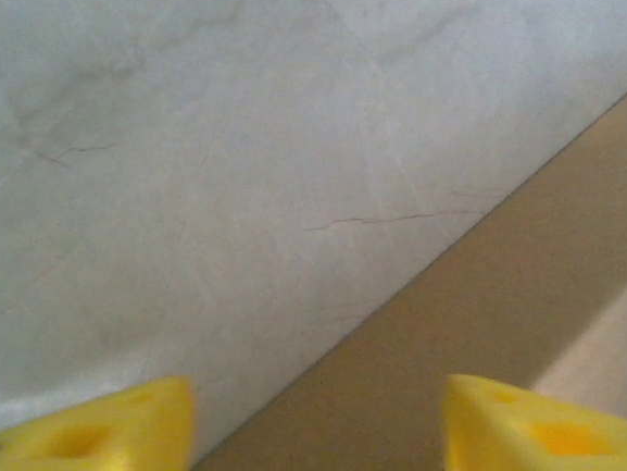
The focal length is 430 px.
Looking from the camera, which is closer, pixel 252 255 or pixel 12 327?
pixel 12 327

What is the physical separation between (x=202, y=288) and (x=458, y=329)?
68 millimetres

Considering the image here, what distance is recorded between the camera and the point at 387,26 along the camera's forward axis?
112mm

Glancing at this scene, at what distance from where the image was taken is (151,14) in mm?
85

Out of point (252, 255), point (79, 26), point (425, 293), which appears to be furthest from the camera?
point (425, 293)

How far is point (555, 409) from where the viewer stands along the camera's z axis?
0.237 ft

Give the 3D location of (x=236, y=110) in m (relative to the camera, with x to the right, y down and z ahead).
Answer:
(-0.018, -0.029, 0.099)

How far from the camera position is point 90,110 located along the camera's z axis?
0.084 metres

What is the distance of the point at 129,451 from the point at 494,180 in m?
0.137

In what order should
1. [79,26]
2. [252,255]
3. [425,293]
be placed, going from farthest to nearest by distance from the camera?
[425,293]
[252,255]
[79,26]

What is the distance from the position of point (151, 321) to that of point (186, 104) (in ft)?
0.169

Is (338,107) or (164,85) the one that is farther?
(338,107)

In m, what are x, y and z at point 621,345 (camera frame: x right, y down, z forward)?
(0.081, 0.029, 0.110)

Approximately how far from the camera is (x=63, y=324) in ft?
0.305

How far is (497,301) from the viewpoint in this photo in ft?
0.383

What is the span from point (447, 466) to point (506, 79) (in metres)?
0.118

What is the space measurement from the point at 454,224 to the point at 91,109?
114mm

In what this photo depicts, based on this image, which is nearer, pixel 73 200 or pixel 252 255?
pixel 73 200

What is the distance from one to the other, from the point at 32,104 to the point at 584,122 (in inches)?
7.28

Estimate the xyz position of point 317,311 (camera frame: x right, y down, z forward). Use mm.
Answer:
(1, 23, 127)

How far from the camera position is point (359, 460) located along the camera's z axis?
95mm

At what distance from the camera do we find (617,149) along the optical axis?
148 millimetres

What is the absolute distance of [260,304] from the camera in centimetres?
11.7
